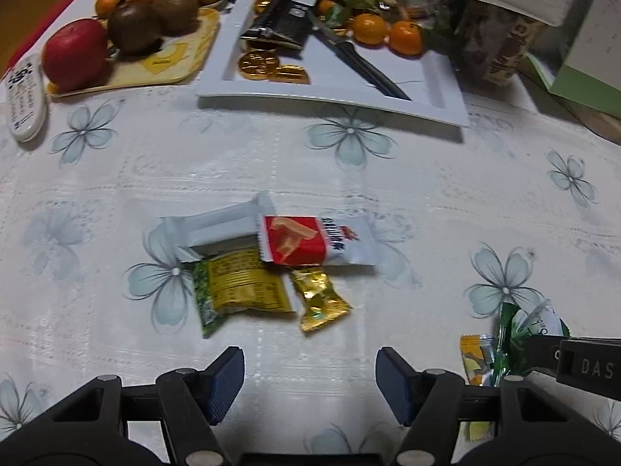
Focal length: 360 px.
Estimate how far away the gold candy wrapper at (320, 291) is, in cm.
23.1
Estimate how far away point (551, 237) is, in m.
0.28
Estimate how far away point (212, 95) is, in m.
0.27
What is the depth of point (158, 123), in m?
0.28
